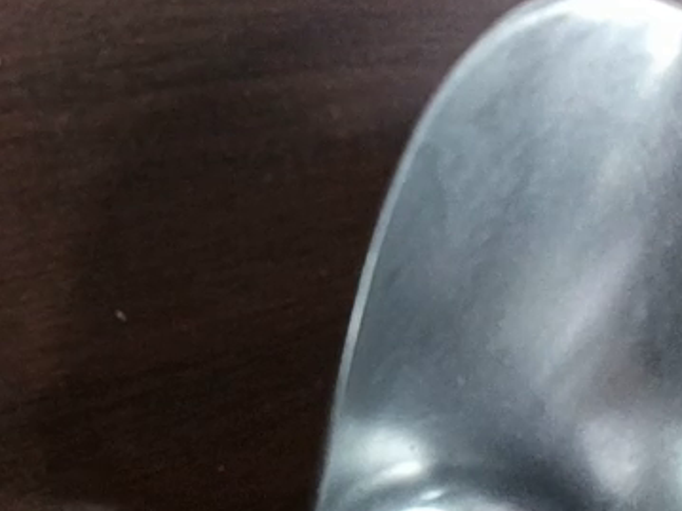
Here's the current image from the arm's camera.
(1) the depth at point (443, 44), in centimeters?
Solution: 14.3 cm.
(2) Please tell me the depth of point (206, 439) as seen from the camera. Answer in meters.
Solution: 0.103 m.
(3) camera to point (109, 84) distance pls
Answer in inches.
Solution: 3.7 in.
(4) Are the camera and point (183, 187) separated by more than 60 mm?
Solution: Yep.
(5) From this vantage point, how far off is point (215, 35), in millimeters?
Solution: 107 mm.
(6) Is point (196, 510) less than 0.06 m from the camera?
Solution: Nope.
